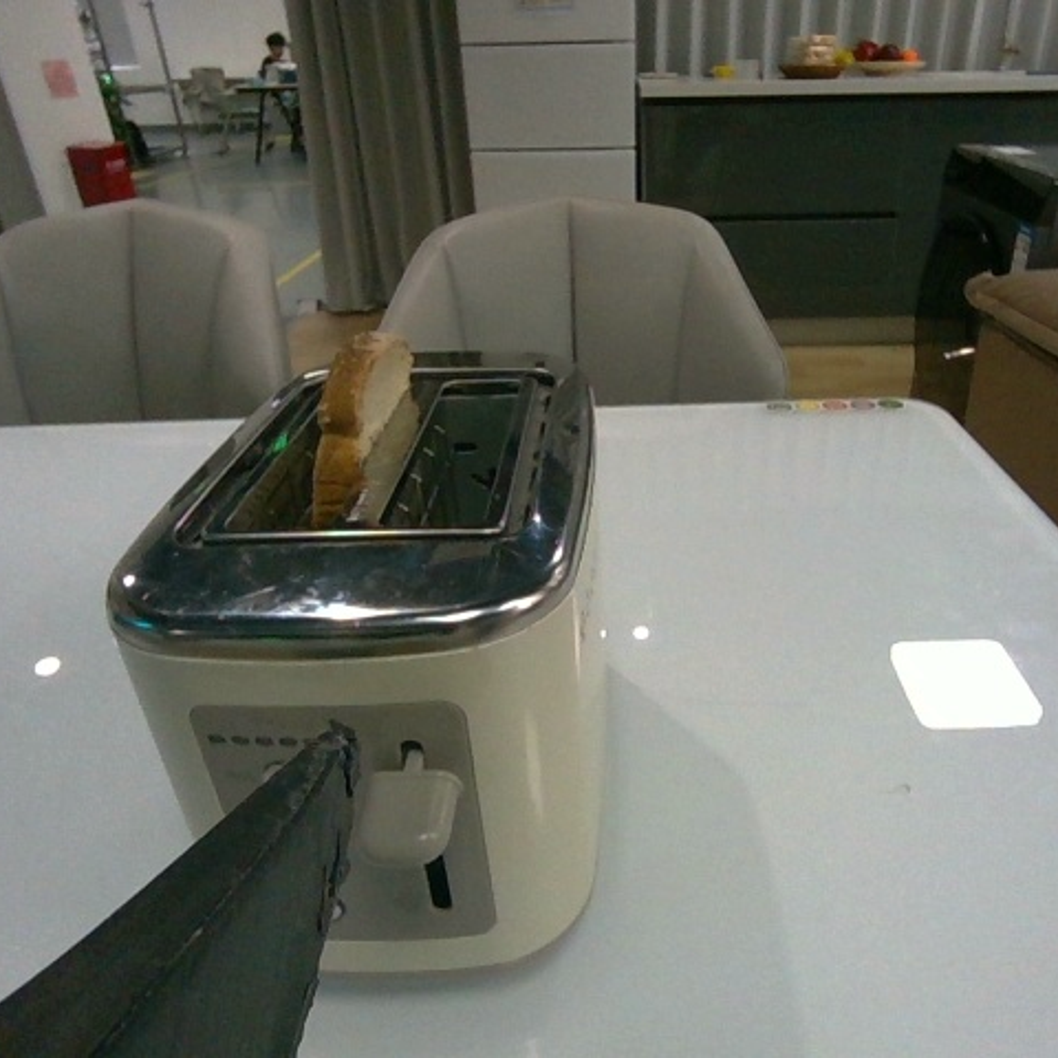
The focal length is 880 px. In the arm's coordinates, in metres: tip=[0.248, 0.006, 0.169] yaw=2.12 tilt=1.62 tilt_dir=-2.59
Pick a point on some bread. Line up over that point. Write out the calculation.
Bread: pixel (360, 422)
Spot straight below the gripper: below the picture
Gap right in the picture ≈ -0.105 m
Gap up in the picture ≈ 0.236 m
Picture right, in the arm's axes = (cos(yaw), sin(yaw)) = (cos(2.12), sin(2.12)) = (-0.522, 0.853)
Picture up, in the arm's axes = (-sin(yaw), cos(yaw)) = (-0.853, -0.522)
Move = gap right · picture right + gap up · picture up = -0.105 · (-0.522, 0.853) + 0.236 · (-0.853, -0.522) = (-0.146, -0.213) m
Goal = tip + move = (0.248, 0.006) + (-0.146, -0.213) = (0.102, -0.207) m
Length of the move = √((-0.146)² + (-0.213)²) = 0.258 m
Already lined up (within 0.02 m)? 0.258 ≥ 0.02, so no
